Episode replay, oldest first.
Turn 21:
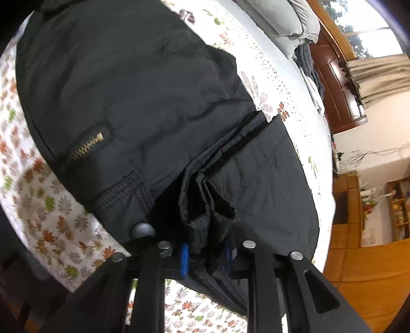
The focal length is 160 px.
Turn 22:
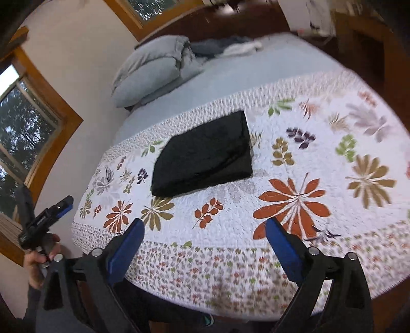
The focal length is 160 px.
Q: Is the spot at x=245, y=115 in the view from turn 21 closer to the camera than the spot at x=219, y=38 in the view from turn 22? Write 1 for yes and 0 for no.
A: 1
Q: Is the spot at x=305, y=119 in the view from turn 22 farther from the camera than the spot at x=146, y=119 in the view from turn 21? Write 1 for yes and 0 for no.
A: 1
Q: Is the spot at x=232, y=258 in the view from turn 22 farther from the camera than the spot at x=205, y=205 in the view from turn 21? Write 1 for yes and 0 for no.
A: 1
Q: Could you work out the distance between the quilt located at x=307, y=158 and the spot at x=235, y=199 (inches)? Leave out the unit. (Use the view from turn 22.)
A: 8.4
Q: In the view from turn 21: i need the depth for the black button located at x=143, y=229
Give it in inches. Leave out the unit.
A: 3.7
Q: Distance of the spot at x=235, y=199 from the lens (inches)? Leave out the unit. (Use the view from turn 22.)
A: 14.8
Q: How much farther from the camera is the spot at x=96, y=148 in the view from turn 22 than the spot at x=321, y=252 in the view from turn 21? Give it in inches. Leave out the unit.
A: 41.0
